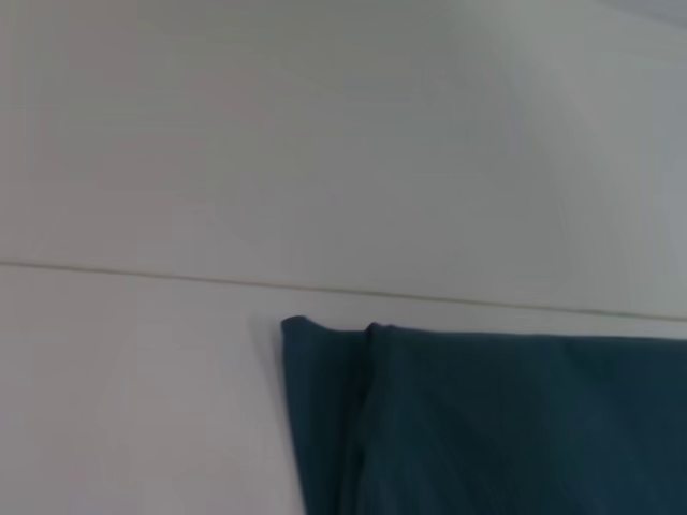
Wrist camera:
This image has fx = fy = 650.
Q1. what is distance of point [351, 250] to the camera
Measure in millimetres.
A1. approx. 384 millimetres

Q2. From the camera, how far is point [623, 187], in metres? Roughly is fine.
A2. approx. 0.55 metres

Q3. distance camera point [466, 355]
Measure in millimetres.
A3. approx. 353 millimetres

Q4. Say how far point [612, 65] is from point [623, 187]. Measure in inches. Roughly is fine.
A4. approx. 11 inches

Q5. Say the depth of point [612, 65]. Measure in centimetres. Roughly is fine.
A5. approx. 76 centimetres

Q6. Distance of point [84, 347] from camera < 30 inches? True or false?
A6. true

